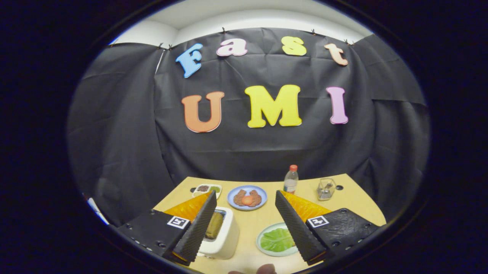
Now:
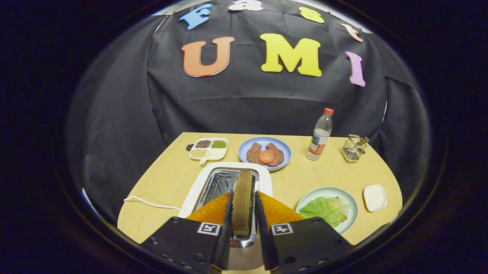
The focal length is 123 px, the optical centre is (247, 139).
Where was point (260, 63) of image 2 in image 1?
[246, 120]
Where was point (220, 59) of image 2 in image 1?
[214, 116]
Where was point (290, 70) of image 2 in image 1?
[272, 124]
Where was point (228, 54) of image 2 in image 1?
[220, 111]
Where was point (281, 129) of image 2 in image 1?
[268, 175]
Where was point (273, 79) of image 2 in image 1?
[258, 134]
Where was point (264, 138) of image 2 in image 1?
[249, 186]
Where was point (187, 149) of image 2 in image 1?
[191, 191]
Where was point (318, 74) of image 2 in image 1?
[299, 122]
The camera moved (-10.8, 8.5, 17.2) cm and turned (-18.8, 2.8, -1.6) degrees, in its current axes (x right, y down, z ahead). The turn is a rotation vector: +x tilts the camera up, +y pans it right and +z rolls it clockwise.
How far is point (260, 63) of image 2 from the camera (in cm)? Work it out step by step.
Match in image 1: (246, 120)
Lens distortion: too large to triangulate
Depth ~ 55.7 cm
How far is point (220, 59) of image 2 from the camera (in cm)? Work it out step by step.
Match in image 1: (214, 116)
Lens distortion: too large to triangulate
Depth ~ 53.8 cm
